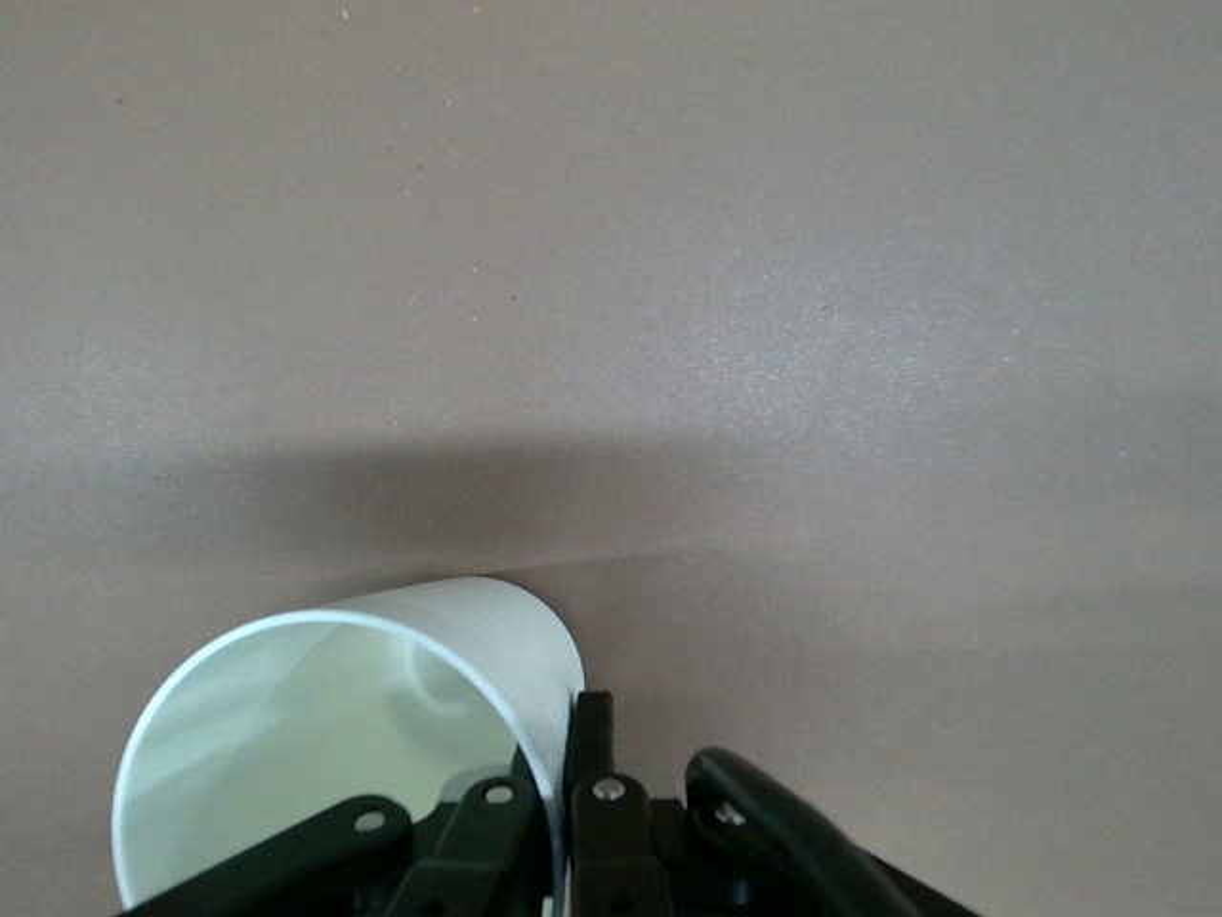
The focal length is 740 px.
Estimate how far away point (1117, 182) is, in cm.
18.5
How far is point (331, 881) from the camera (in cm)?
10.0
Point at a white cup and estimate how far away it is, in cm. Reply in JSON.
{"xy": [392, 692], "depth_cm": 20.3}
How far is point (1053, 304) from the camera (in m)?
0.187
